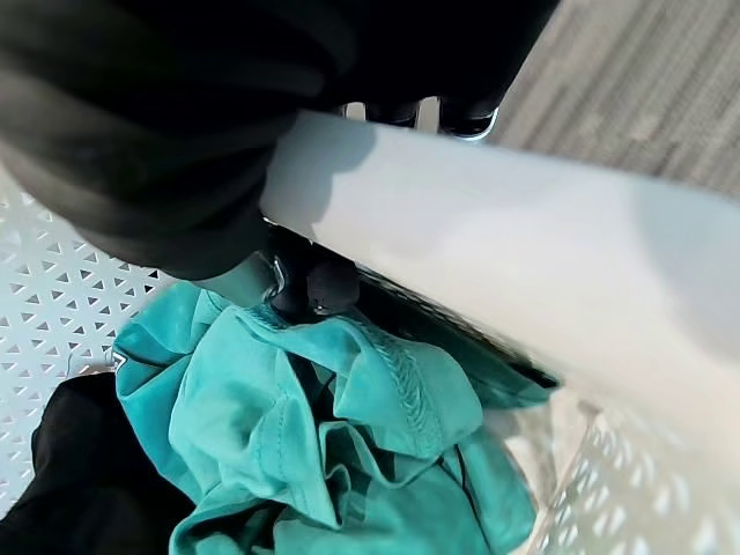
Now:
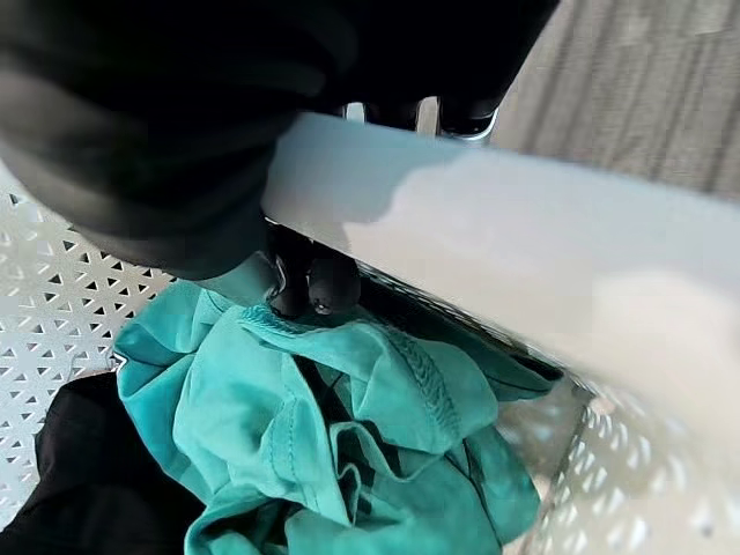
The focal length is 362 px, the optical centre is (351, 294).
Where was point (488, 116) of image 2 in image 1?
on the gripper
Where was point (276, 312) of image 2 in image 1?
on the gripper
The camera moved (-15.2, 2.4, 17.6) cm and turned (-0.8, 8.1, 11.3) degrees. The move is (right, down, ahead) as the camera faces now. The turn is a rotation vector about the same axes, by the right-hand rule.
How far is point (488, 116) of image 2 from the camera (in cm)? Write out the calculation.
Same point in image 1: it moves with the camera, so can't triangulate
Depth ~ 9.0 cm
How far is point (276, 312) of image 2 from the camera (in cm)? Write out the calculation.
Same point in image 1: it moves with the camera, so can't triangulate
Depth ~ 11.2 cm
